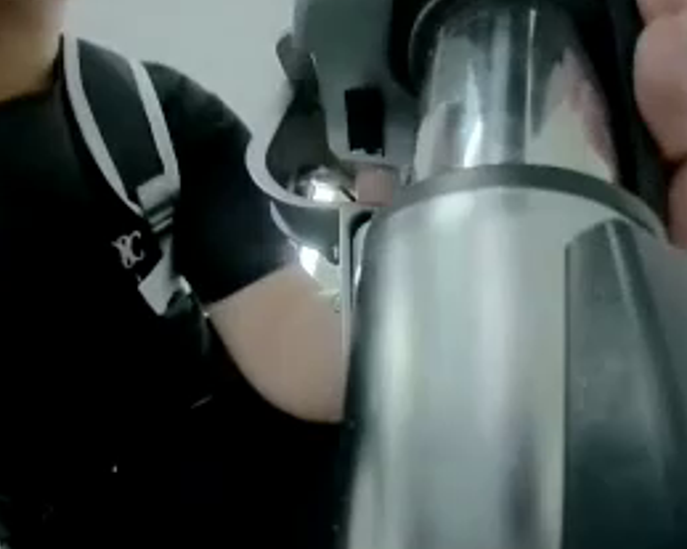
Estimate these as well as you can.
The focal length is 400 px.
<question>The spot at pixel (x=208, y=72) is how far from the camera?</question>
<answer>3.0 meters</answer>
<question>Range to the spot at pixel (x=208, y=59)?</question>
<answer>3.0 meters</answer>
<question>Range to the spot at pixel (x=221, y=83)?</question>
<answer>3.0 meters</answer>
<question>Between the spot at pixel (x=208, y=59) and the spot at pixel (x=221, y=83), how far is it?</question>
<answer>0.2 meters</answer>
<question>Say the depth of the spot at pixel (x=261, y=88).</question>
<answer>3.0 meters</answer>
